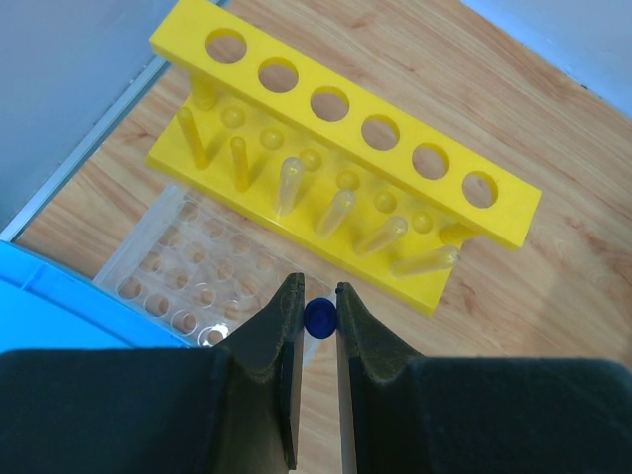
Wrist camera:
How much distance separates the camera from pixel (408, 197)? 292 mm
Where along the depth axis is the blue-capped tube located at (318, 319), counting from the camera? 133 mm
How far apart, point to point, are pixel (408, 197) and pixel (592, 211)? 177 mm
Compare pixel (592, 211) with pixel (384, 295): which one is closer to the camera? pixel (384, 295)
